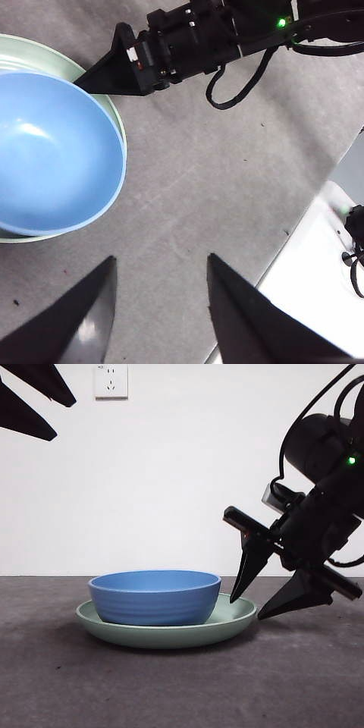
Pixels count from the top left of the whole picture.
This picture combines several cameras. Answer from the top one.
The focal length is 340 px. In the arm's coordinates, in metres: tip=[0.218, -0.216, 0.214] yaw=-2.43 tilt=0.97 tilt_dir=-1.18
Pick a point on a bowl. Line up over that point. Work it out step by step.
Bowl: pixel (29, 151)
Going straight down, the gripper lands at: (64, 334)
Offset right in the image ≈ -0.055 m
Offset up in the image ≈ 0.144 m
Image right, in the arm's axes = (cos(yaw), sin(yaw)) = (cos(-2.43), sin(-2.43)) = (-0.757, -0.653)
Image up, in the arm's axes = (-sin(yaw), cos(yaw)) = (0.653, -0.757)
Move = offset right × image right + offset up × image up = -0.055 × (-0.757, -0.653) + 0.144 × (0.653, -0.757) = (0.136, -0.073) m
Goal = tip + move = (0.218, -0.216) + (0.136, -0.073) = (0.354, -0.289) m
Distance to move = √(0.136² + (-0.073)²) = 0.154 m
Lined up to begin with (within 0.02 m)? 0.154 ≥ 0.02, so no
